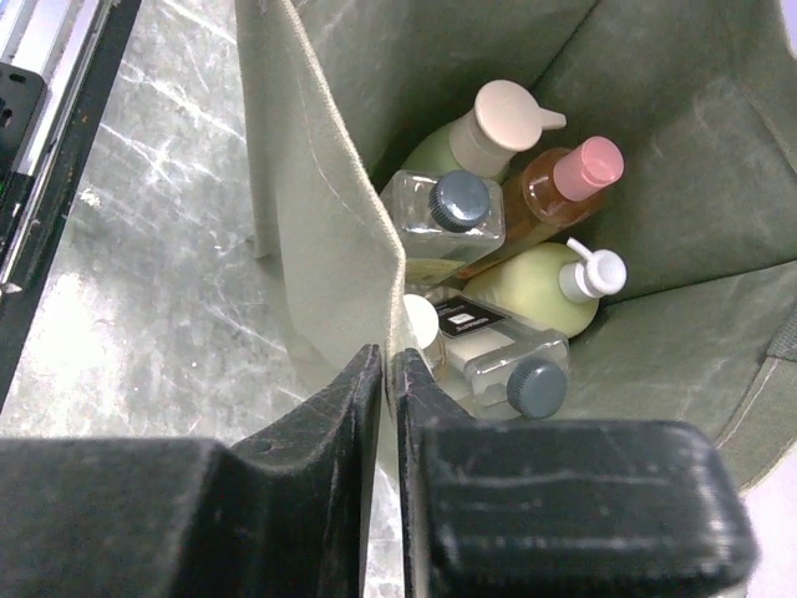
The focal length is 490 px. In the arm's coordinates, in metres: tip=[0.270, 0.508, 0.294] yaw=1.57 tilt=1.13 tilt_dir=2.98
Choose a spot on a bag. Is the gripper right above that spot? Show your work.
Bag: at (688, 81)
Going straight down, the gripper lands at: (300, 385)
Error right in the picture ≈ 0.178 m
Error up in the picture ≈ 0.158 m
Picture right, in the arm's axes = (cos(yaw), sin(yaw)) = (cos(1.57), sin(1.57)) = (0.001, 1.000)
Picture up, in the arm's axes = (-sin(yaw), cos(yaw)) = (-1.000, 0.001)
Move = error right × picture right + error up × picture up = 0.178 × (0.001, 1.000) + 0.158 × (-1.000, 0.001) = (-0.158, 0.178) m
Target = tip + move = (0.270, 0.508) + (-0.158, 0.178) = (0.112, 0.686) m
Distance to move = √((-0.158)² + 0.178²) = 0.238 m
Lined up (within 0.02 m)? 0.238 ≥ 0.02, so no
